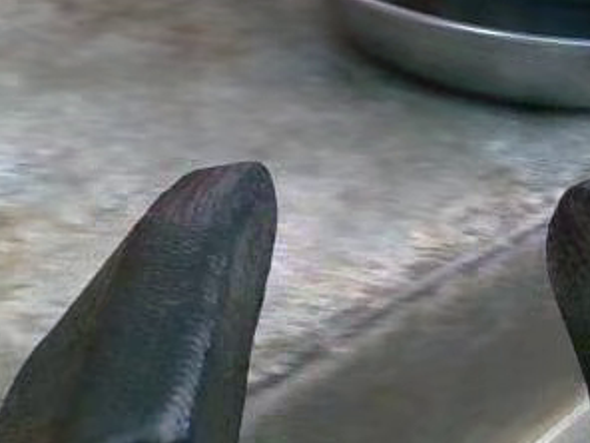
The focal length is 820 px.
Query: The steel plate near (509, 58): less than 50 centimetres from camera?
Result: yes
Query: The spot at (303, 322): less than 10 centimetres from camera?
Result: no
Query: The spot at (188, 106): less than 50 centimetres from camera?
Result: yes
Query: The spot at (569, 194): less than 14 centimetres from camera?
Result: yes
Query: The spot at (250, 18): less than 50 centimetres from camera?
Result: yes
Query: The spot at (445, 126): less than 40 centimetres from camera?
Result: yes
